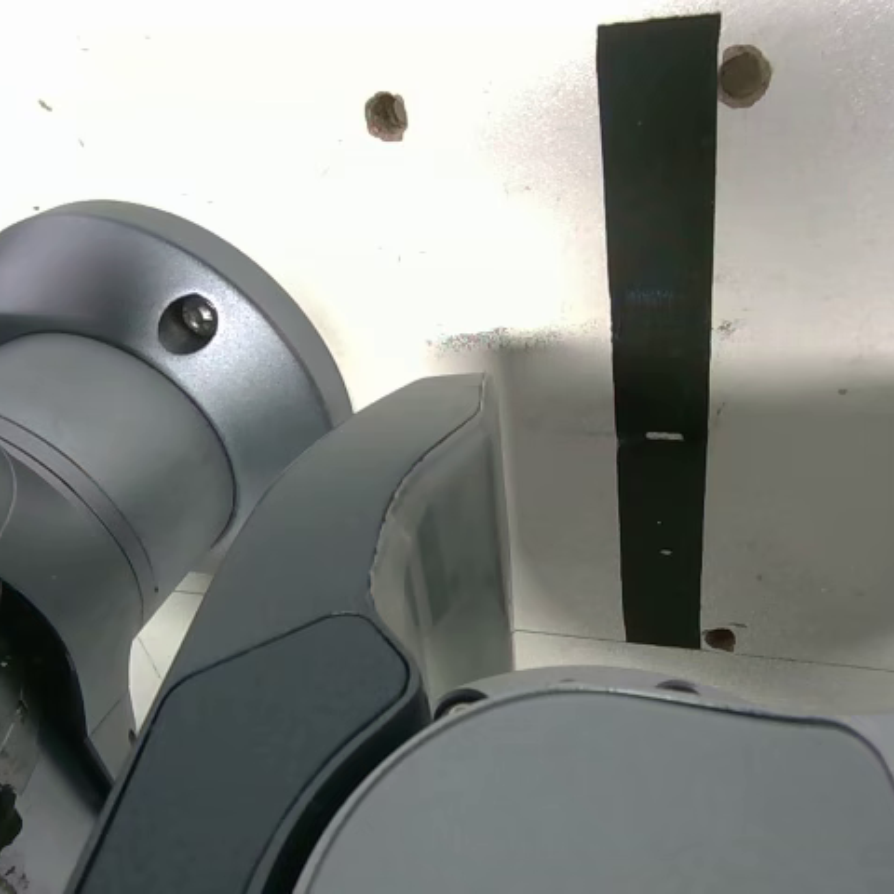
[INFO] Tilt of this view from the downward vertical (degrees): 39 deg
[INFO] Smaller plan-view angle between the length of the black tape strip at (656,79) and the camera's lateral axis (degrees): 80 deg
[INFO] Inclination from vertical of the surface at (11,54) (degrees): 90 deg
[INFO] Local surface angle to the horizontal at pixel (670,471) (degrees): 0 deg
